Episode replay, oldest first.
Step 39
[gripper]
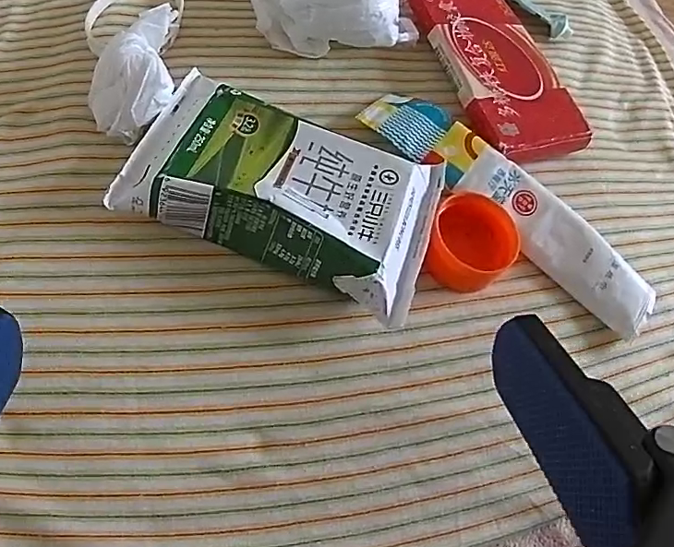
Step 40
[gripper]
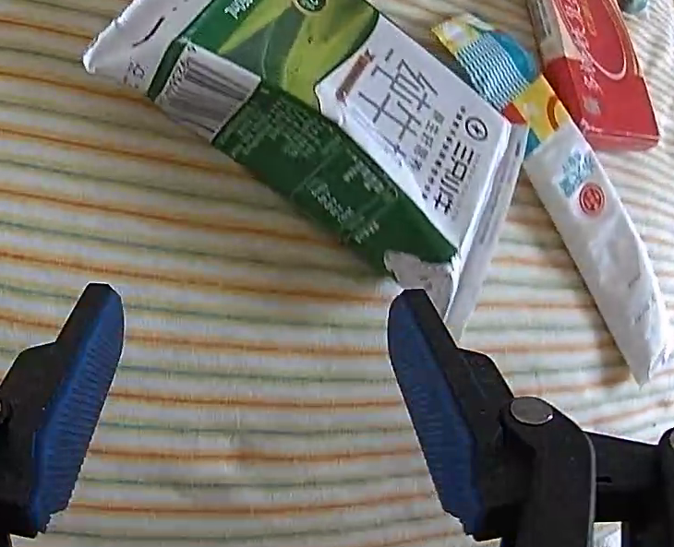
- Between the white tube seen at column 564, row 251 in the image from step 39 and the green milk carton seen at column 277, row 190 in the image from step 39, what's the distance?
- 156 mm
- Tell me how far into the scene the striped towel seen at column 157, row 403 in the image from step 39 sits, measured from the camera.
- 226 mm
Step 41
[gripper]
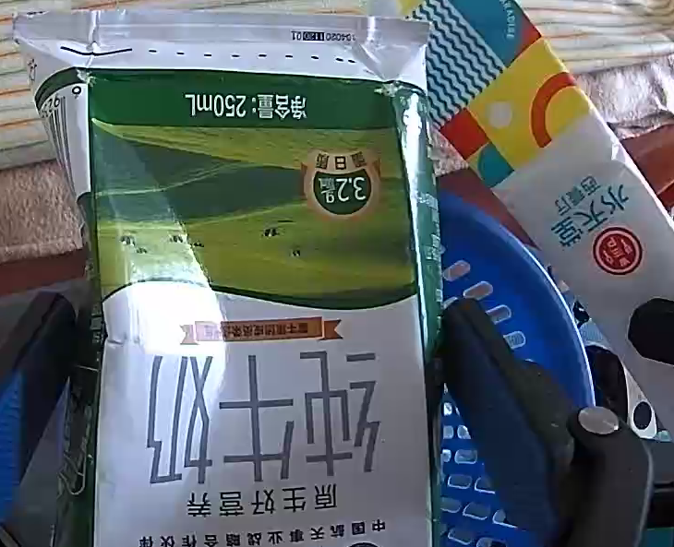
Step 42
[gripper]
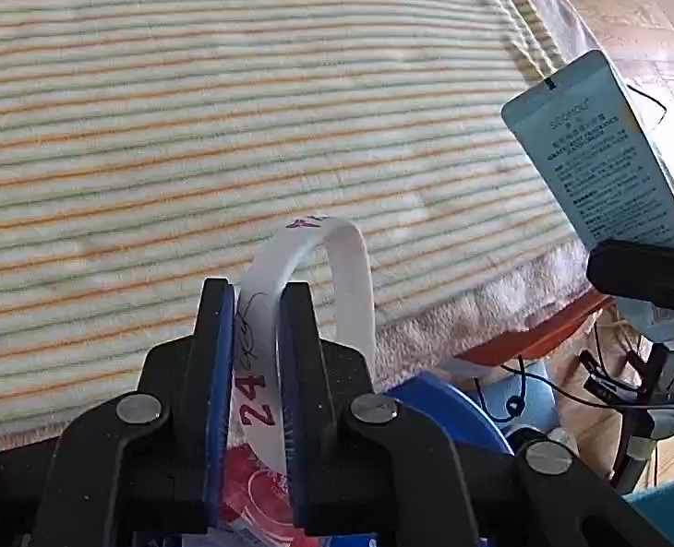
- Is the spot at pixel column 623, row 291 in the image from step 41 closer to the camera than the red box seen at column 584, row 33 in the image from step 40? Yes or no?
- Yes
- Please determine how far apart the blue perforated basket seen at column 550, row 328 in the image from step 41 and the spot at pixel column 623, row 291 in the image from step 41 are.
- 138 mm
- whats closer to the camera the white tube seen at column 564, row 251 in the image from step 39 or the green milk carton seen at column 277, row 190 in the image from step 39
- The green milk carton
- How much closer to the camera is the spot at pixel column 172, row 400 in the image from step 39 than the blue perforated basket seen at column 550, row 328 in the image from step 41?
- 52 mm
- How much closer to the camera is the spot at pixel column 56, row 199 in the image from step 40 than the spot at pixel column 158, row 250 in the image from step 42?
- 82 mm
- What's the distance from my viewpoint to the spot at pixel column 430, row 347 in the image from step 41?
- 106 mm
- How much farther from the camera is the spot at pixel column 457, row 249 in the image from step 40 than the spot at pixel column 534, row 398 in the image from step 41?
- 84 mm
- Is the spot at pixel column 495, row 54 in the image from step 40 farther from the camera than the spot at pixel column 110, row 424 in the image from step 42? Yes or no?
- Yes
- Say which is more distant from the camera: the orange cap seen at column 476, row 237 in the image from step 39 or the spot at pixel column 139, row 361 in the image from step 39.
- The orange cap seen at column 476, row 237 in the image from step 39
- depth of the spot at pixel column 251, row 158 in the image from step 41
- 102 mm
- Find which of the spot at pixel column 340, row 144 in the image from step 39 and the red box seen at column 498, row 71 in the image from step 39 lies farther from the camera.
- The red box seen at column 498, row 71 in the image from step 39
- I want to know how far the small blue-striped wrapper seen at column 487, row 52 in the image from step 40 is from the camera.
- 223 mm
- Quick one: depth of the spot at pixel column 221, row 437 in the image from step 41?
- 91 mm
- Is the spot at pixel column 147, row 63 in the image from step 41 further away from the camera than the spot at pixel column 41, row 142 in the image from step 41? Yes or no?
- No
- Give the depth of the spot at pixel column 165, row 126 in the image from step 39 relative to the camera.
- 258 mm
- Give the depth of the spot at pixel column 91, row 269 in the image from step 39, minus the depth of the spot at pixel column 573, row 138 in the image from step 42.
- 86 mm
